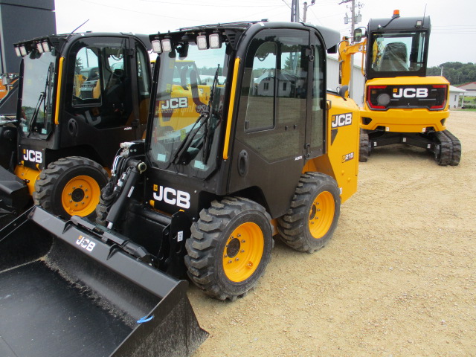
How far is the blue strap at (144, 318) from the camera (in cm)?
218.4
